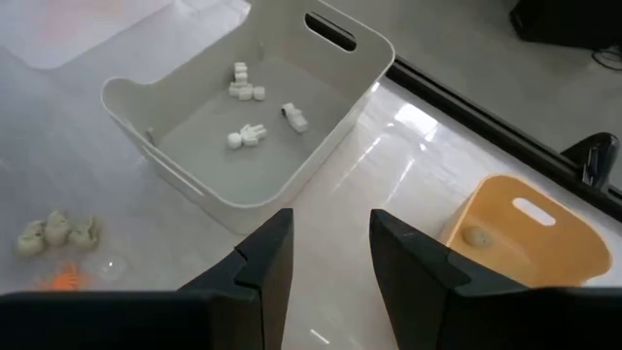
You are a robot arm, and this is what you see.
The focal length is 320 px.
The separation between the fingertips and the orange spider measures 8 inches.
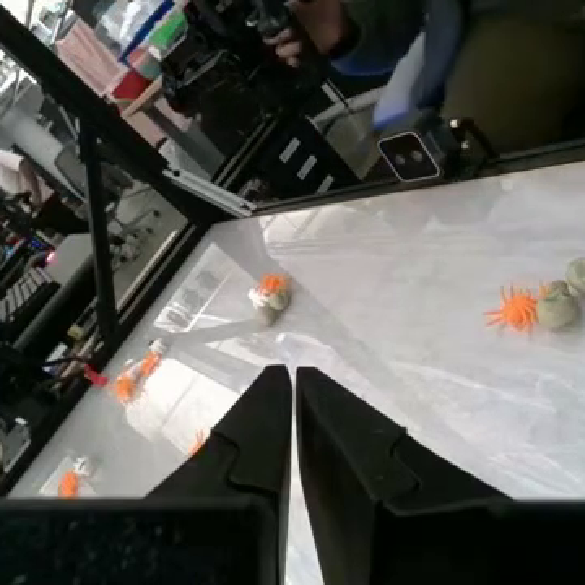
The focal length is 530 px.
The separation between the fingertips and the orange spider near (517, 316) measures 8 inches.
